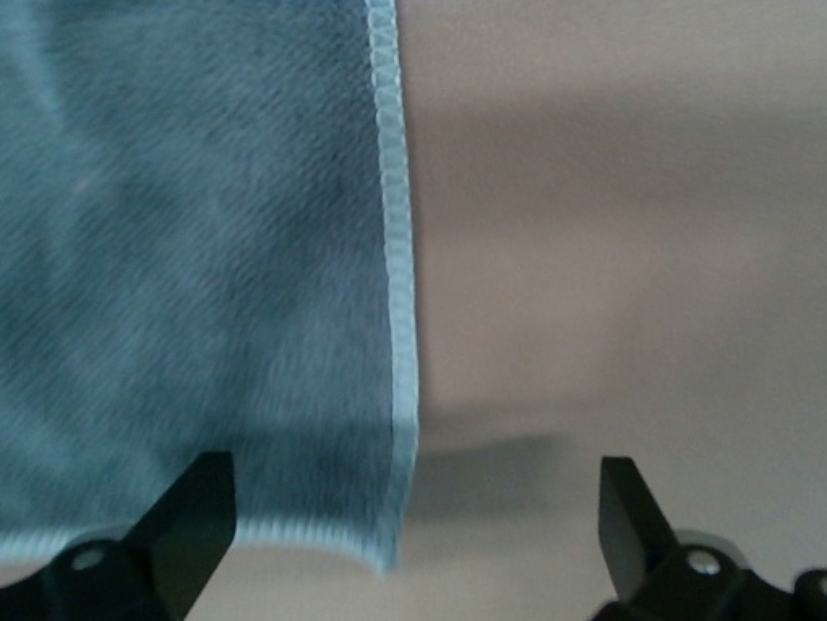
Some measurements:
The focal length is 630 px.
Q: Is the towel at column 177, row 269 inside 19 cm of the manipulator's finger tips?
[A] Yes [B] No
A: [A] Yes
